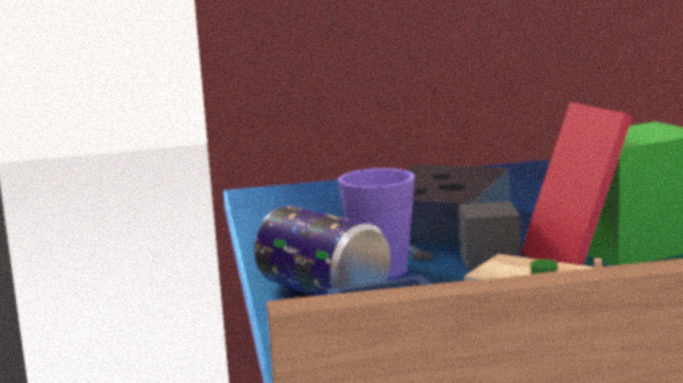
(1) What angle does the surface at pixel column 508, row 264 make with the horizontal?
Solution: Roughly 0°
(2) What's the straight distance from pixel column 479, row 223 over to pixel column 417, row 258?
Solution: Roughly 7.6cm
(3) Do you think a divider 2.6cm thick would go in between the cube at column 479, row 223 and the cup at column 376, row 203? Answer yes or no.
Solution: Yes
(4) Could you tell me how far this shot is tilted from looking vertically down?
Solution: Roughly 75°
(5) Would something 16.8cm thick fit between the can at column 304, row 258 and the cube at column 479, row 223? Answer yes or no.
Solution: No
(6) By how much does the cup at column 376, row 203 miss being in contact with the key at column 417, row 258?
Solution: Roughly 1.6cm
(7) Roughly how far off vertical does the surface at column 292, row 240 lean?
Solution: Roughly 34°
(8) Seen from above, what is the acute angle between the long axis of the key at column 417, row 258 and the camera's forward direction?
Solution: Roughly 22°
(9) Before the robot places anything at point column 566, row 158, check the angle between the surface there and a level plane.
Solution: Roughly 68°
